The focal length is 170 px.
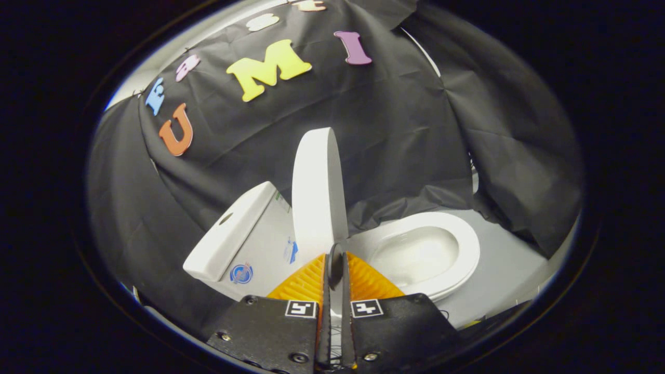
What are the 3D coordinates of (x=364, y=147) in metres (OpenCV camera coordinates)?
(0.172, -0.297, 1.000)

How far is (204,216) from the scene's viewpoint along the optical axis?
899 millimetres

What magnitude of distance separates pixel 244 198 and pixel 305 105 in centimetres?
64.1

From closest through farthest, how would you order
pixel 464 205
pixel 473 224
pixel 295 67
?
pixel 295 67, pixel 473 224, pixel 464 205

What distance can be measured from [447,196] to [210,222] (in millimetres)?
1744

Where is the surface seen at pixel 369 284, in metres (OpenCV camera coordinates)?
(0.021, 0.071, 0.090)

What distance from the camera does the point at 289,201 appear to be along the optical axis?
3.433 ft

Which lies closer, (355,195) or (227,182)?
(227,182)

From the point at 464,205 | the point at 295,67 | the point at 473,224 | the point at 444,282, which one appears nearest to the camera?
the point at 444,282

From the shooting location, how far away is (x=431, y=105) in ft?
2.56

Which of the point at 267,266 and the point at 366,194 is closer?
the point at 267,266

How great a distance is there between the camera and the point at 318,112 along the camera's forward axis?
2.680ft

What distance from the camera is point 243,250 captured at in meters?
0.25

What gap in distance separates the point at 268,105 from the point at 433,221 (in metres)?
0.94

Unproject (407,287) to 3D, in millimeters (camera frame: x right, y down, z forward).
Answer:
(168, 269, 306)

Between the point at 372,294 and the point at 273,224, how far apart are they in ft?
1.18

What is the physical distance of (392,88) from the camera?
806 millimetres

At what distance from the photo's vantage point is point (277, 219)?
42.0 centimetres

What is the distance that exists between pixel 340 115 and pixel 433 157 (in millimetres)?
678

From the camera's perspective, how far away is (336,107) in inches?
32.52

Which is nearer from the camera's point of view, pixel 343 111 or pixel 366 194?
pixel 343 111

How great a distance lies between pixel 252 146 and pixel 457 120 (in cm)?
120.3

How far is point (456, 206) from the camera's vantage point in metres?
1.00
